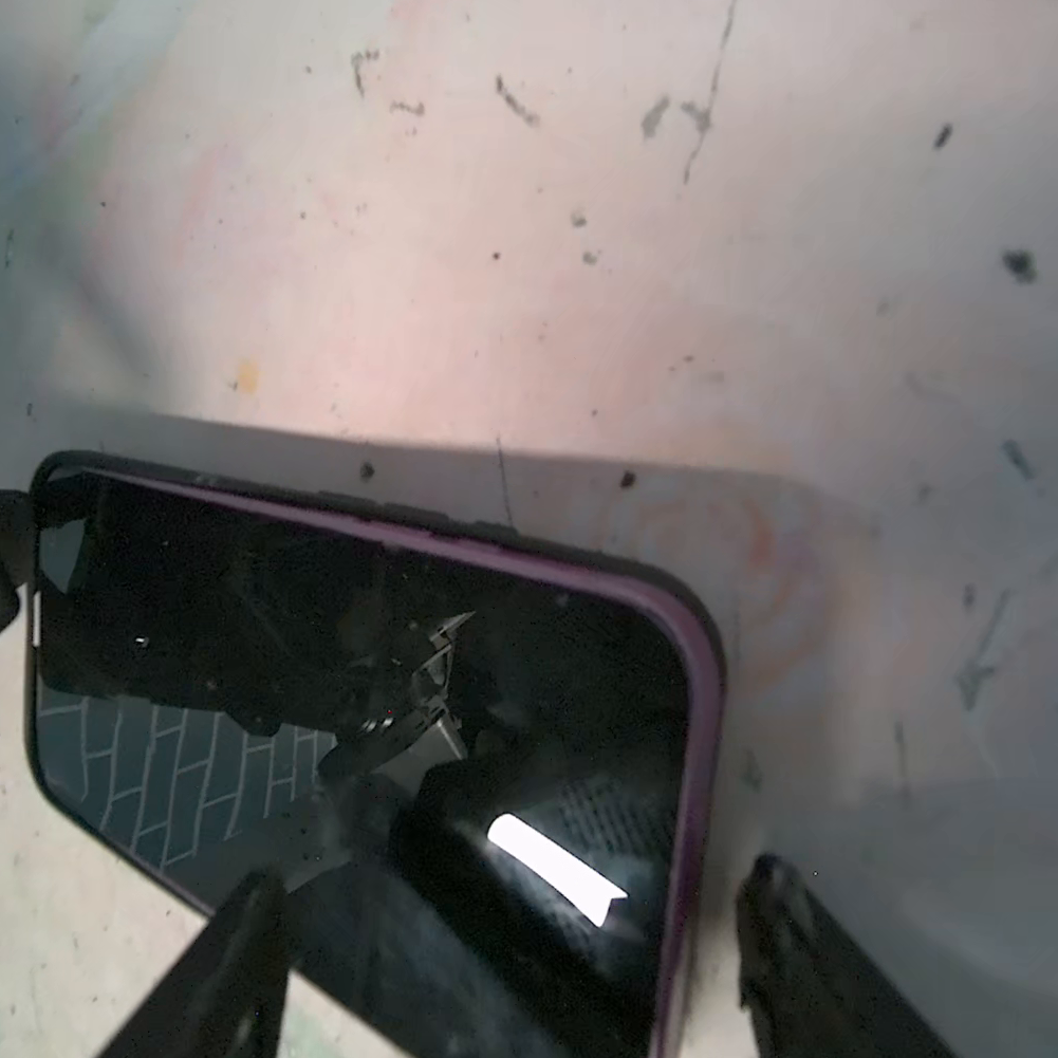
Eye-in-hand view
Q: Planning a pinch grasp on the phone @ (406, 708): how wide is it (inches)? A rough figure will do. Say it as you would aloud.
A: Three inches
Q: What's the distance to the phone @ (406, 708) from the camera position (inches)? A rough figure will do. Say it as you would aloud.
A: Five inches
